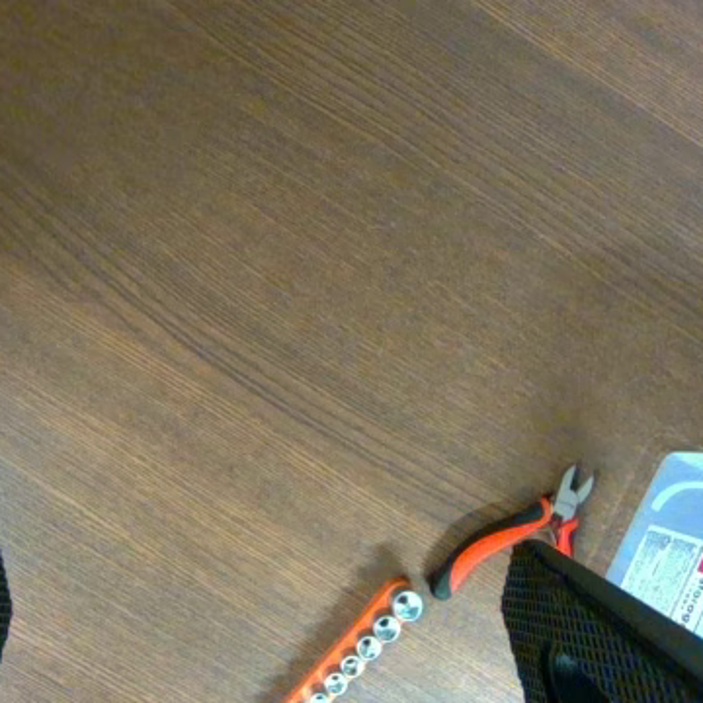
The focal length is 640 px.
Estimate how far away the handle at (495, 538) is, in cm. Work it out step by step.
Real span ~ 8.2 cm
Endpoints: (432, 586), (548, 500)
Apparent span = sqrt((548 - 432)**2 + (586 - 500)**2) = 144 px
Depth = focal length * real span / apparent span = 640 * 8.2 / 144 = 36.4 cm
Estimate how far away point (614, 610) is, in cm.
7.0
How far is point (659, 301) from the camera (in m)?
0.376
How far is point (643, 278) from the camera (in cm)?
37.7
